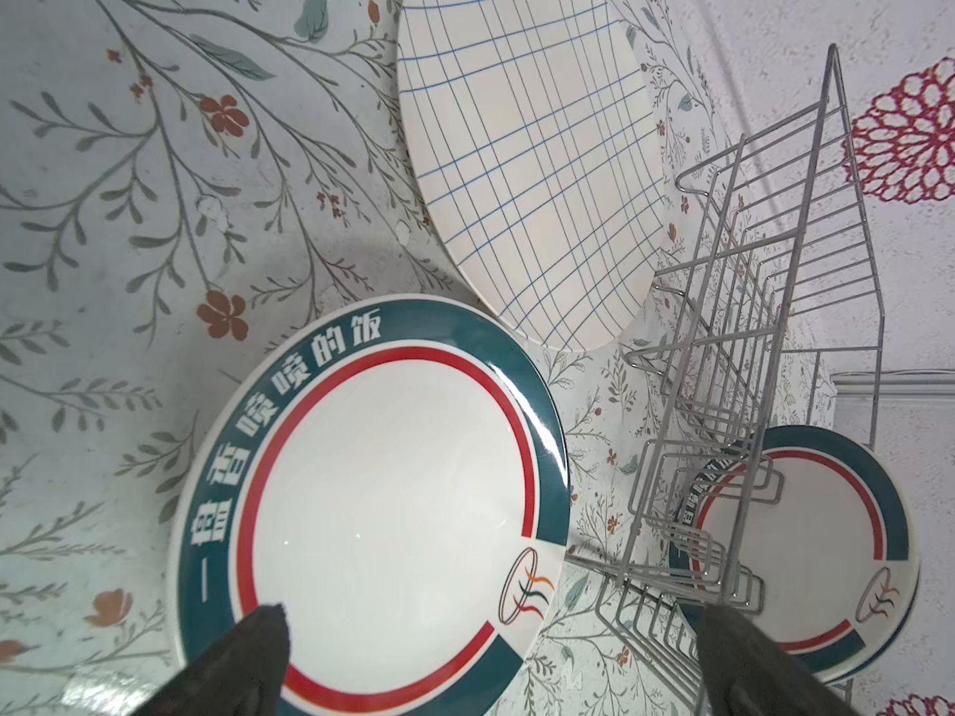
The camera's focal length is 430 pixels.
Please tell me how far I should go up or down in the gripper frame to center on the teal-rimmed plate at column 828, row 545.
down 5.5 inches
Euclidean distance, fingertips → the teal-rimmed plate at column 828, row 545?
12.3 inches
